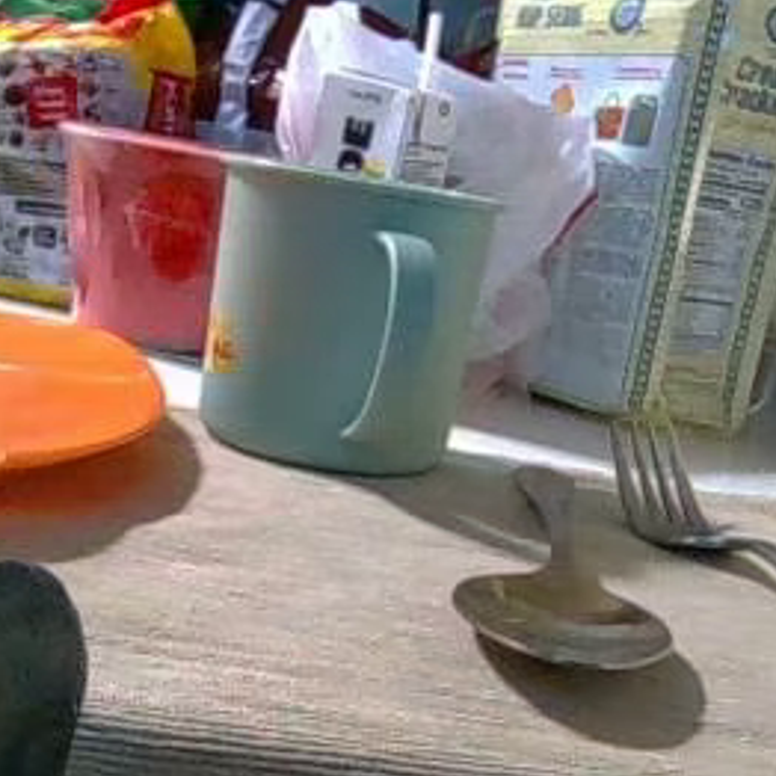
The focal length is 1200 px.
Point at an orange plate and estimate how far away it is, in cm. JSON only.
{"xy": [69, 392], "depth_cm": 32.7}
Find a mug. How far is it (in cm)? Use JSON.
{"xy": [345, 297], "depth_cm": 32.6}
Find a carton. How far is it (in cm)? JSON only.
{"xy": [694, 51], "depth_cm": 46.8}
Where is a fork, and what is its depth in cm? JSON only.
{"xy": [667, 516], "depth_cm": 34.4}
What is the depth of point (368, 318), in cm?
32.6
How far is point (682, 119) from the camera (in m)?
0.476
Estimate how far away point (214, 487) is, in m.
0.306
